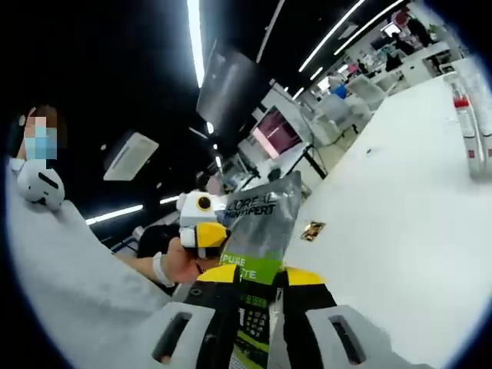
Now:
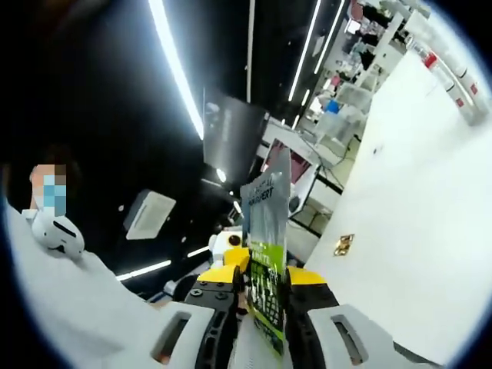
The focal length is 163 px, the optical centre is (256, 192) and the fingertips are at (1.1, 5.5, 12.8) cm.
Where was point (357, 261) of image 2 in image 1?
[324, 249]
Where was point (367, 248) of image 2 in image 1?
[336, 240]
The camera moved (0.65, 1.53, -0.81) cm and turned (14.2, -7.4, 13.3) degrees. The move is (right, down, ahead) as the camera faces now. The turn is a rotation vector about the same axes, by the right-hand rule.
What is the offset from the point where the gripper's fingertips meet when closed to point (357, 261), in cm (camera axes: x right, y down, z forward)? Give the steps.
In image 1: (324, 249)
Lens distortion: too large to triangulate
Depth by eye ≈ 27.0 cm
Right of the camera ≈ 21.1 cm
Down from the camera ≈ 14.4 cm
Offset = (right, down, depth) - fingertips = (21.1, 14.4, 27.0) - (1.1, 5.5, 12.8) = (20.0, 8.9, 14.2) cm
Between the fingers? no
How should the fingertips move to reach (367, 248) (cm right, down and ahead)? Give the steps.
In image 1: (336, 240)
Lens distortion: too large to triangulate
Depth by eye ≈ 26.4 cm
Right of the camera ≈ 22.9 cm
Down from the camera ≈ 11.5 cm
Offset = (right, down, depth) - fingertips = (22.9, 11.5, 26.4) - (1.1, 5.5, 12.8) = (21.8, 6.0, 13.6) cm
Between the fingers? no
